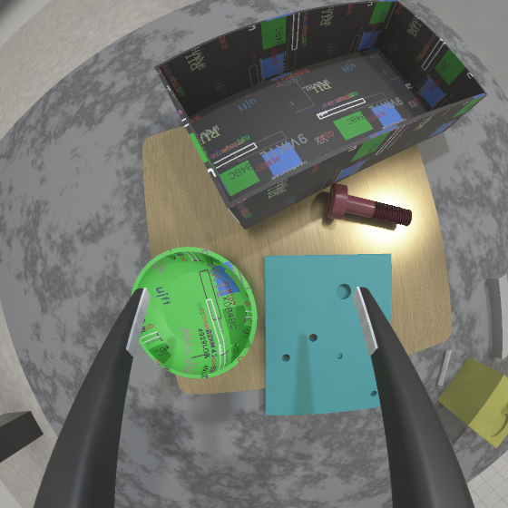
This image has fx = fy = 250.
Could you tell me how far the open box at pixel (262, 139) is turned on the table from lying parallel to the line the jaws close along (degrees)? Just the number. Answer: 27
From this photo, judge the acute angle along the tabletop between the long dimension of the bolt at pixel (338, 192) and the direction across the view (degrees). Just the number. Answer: 10
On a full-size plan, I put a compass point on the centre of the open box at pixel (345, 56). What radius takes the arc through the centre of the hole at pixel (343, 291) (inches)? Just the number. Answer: 6.9
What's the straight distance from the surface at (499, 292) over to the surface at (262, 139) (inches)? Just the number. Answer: 12.1
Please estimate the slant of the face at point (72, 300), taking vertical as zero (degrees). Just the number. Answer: 90
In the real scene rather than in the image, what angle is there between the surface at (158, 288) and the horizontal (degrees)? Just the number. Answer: 42
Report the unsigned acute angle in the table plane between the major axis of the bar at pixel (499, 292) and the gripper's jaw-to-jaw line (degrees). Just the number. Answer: 75
